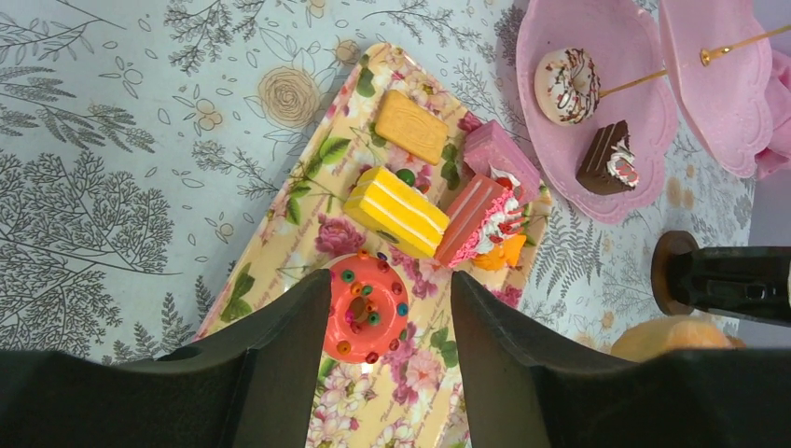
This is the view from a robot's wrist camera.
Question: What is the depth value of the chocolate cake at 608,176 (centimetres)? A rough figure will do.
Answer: 38 cm.

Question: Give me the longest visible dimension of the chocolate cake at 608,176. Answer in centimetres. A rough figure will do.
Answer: 7 cm.

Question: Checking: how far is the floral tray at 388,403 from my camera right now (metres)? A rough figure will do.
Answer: 0.28 m.

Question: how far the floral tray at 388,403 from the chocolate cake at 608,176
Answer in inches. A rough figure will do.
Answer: 11 in.

